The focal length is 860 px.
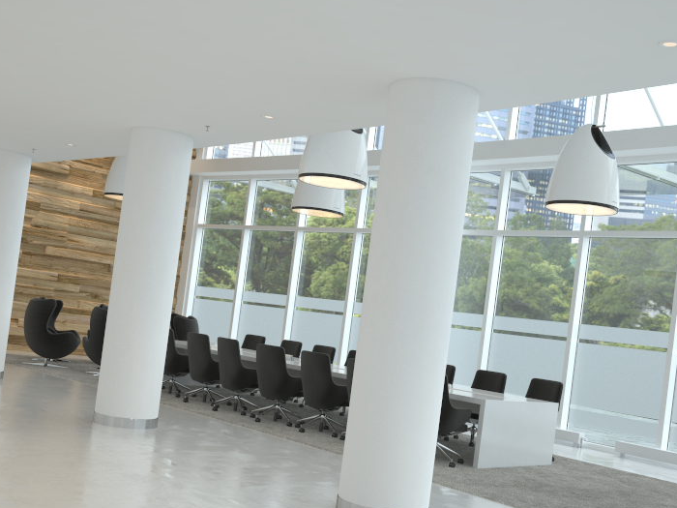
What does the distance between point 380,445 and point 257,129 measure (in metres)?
3.73

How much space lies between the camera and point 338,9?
196 inches

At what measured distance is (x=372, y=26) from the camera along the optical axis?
518 centimetres

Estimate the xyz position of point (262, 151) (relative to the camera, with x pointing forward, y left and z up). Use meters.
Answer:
(18.72, 1.65, 2.21)

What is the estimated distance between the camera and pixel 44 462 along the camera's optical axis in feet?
21.1

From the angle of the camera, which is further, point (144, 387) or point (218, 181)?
point (218, 181)

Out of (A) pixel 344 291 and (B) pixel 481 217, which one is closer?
(B) pixel 481 217

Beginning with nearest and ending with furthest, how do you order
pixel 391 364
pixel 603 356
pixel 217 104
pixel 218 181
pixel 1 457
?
pixel 391 364, pixel 1 457, pixel 217 104, pixel 603 356, pixel 218 181

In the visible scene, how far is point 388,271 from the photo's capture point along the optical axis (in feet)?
19.6

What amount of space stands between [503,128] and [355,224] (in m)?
3.42

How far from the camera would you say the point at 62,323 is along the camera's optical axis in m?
17.6

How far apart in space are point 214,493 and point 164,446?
1.87 m

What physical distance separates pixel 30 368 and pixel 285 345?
412 centimetres

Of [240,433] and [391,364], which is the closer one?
[391,364]

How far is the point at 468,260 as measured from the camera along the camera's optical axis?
48.2ft

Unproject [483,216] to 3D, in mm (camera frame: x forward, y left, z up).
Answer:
(14628, -2446, 630)

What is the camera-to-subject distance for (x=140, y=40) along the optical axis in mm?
6009

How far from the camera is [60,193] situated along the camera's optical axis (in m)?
17.6

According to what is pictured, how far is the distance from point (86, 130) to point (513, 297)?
7.44 metres

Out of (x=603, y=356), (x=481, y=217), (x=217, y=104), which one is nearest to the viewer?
(x=217, y=104)

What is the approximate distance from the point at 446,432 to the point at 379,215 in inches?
139

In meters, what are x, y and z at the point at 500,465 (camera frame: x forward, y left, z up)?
(9.19, -1.75, -2.29)

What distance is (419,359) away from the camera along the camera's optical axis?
19.3ft
